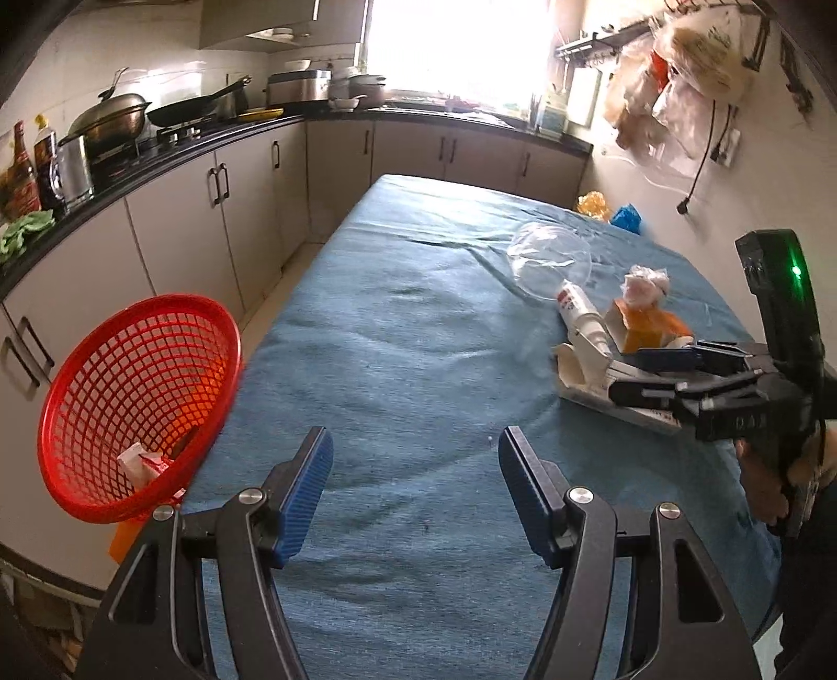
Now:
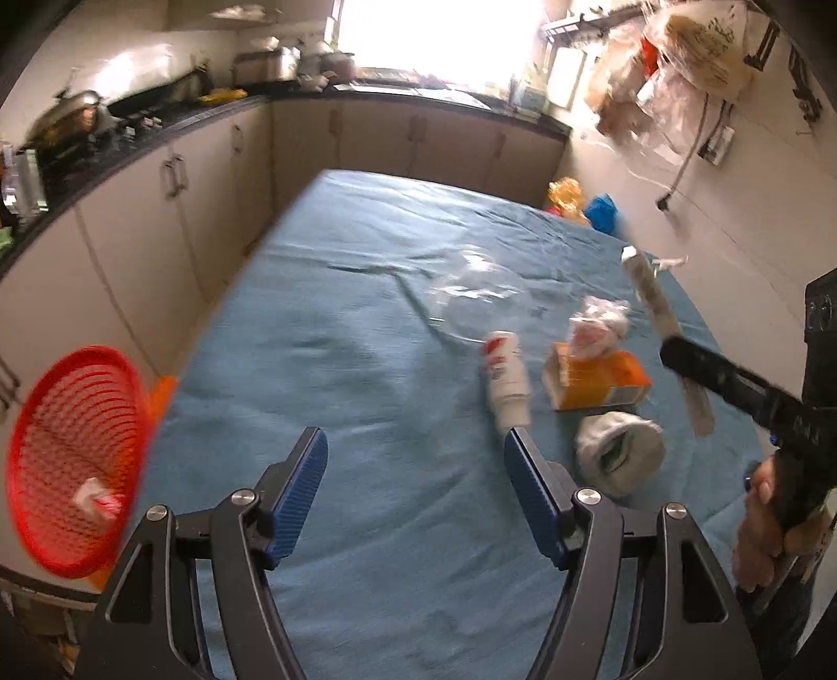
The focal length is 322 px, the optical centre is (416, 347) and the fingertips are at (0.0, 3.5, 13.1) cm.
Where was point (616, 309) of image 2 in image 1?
[657, 273]
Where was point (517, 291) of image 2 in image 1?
[577, 259]
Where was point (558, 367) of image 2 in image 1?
[620, 316]
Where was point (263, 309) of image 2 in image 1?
[356, 266]
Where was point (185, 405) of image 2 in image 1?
[291, 332]
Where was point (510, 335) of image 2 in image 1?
[579, 288]
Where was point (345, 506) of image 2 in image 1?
[467, 413]
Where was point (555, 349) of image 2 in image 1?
[613, 303]
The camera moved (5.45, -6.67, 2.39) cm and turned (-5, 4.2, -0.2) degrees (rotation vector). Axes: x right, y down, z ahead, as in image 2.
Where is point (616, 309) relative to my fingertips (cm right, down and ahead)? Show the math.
Same point in image 1: (657, 273)
Lens distortion: too large to triangulate
Depth: about 25.0 cm
Right of the camera: about 18.2 cm
Down from the camera: about -3.5 cm
Offset = (right, down, depth) - fingertips = (18.2, -3.5, 25.0) - (0.0, 3.5, 13.1) = (18.2, -7.0, 11.9) cm
Between the fingers? no
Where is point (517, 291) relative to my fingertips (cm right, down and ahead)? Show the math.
Same point in image 1: (577, 259)
Lens distortion: too large to triangulate
Depth: about 29.9 cm
Right of the camera: about 9.8 cm
Down from the camera: about -5.5 cm
Offset = (right, down, depth) - fingertips = (9.8, -5.5, 29.9) - (0.0, 3.5, 13.1) = (9.8, -9.0, 16.8) cm
Between the fingers? no
